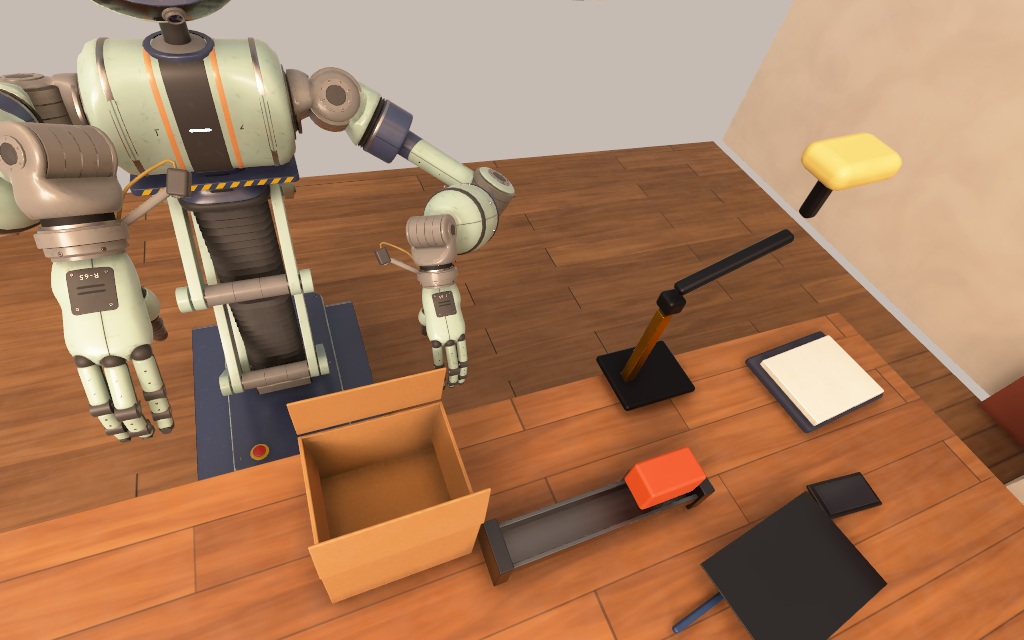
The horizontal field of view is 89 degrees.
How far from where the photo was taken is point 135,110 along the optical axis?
0.824 m

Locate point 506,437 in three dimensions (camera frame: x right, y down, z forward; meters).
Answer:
(-0.011, 0.224, 0.997)

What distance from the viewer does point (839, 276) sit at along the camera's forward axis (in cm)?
271.2

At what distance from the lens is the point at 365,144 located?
101.3cm

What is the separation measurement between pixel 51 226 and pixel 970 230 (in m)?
3.029

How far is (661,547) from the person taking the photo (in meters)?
0.910

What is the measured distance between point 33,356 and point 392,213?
4.616 feet

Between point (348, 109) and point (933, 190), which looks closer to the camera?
point (348, 109)

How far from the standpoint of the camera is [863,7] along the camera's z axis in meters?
2.503

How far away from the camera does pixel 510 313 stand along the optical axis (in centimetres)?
218.7

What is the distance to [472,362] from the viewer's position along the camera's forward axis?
199.8 cm

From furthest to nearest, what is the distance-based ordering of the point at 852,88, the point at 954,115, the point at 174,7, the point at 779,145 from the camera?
1. the point at 779,145
2. the point at 852,88
3. the point at 954,115
4. the point at 174,7

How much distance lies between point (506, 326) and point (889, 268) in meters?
1.999

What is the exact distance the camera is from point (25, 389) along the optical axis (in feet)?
5.437

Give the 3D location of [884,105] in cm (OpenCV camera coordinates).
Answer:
(178.4, -102.7, 250.0)

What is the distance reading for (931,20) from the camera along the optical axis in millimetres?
2263

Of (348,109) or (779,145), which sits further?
(779,145)

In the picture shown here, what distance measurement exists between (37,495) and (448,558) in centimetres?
140.0

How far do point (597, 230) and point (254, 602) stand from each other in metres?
2.215

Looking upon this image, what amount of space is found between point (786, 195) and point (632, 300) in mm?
1454

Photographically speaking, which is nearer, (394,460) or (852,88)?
(394,460)

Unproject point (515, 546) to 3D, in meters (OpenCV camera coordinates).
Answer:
(0.006, 0.368, 0.848)

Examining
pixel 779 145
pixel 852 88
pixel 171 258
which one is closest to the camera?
pixel 171 258
